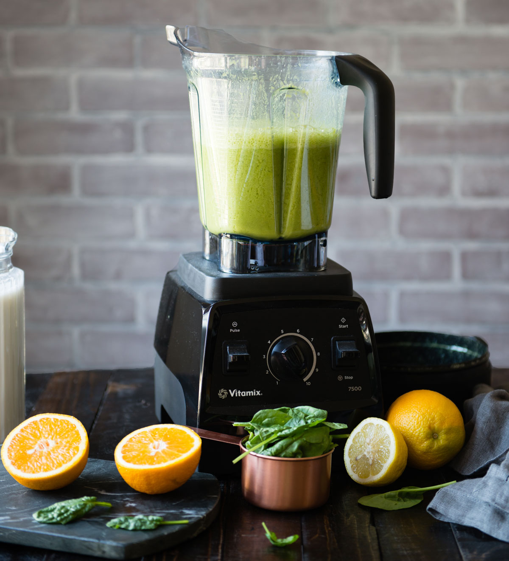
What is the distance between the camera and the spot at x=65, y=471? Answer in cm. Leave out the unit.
90.8
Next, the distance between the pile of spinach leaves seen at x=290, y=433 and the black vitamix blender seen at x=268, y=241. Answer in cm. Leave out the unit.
22.0
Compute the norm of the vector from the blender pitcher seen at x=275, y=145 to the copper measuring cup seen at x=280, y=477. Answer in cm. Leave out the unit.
32.2
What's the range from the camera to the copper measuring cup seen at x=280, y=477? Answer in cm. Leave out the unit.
90.4
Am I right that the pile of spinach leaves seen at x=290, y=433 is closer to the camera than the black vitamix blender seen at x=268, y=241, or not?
Yes.
